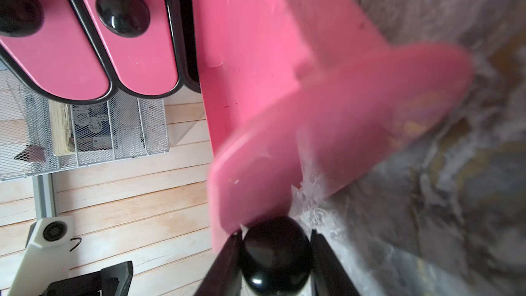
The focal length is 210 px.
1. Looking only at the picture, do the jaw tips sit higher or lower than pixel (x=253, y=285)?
Higher.
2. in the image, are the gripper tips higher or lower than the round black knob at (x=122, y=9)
Lower.
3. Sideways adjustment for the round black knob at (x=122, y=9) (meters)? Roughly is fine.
Left 0.11 m.
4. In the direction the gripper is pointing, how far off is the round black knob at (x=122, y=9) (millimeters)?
Around 95 mm.
